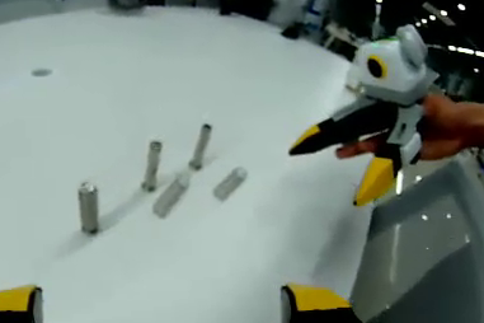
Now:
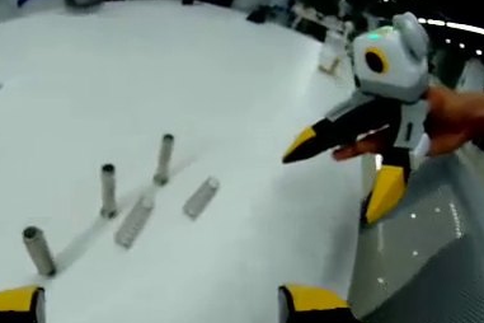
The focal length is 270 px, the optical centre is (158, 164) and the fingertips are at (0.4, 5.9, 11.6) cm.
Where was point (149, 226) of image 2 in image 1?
[183, 203]
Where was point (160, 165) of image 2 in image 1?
[196, 152]
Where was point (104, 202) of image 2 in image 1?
[146, 177]
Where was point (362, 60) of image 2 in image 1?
[365, 66]
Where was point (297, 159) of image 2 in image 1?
[303, 153]
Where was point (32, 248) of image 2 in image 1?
[84, 201]
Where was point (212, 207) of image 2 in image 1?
[240, 194]
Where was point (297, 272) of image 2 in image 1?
[312, 259]
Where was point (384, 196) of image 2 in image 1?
[372, 183]
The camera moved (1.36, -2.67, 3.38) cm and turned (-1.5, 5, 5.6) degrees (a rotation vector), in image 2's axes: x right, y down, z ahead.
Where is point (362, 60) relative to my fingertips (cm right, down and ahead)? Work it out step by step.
In image 1: (365, 66)
Lens distortion: too large to triangulate
Estimated depth: about 18.6 cm
Right of the camera: about 19.2 cm
Down from the camera: about -9.8 cm
Offset = (right, down, depth) - fingertips = (19.2, -9.8, 18.6) - (0.4, 5.9, 11.6) = (18.8, -15.7, 7.0) cm
If I closed now, would that point be between the fingertips? no
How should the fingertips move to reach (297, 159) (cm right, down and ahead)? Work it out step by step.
In image 1: (303, 153)
Lens distortion: too large to triangulate
Estimated depth: about 25.8 cm
Right of the camera: about 14.7 cm
Down from the camera: about -0.5 cm
Offset = (right, down, depth) - fingertips = (14.7, -0.5, 25.8) - (0.4, 5.9, 11.6) = (14.3, -6.4, 14.2) cm
If I closed now, would that point be between the fingertips? no
